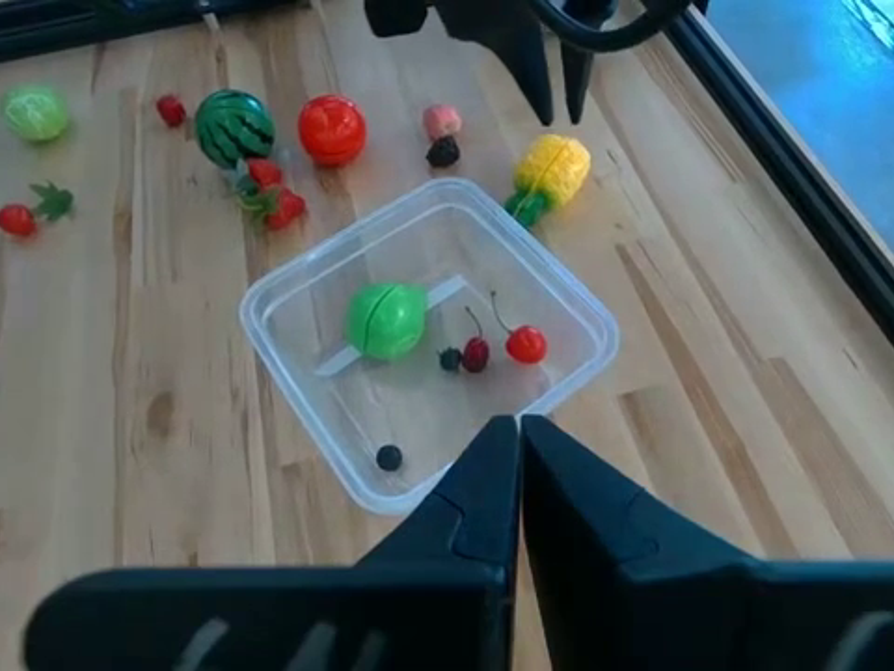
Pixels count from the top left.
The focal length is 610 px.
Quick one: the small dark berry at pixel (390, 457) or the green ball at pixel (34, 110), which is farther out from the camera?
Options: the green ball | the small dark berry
the green ball
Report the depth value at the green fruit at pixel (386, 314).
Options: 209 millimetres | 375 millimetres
375 millimetres
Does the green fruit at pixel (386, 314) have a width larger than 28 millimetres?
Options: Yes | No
Yes
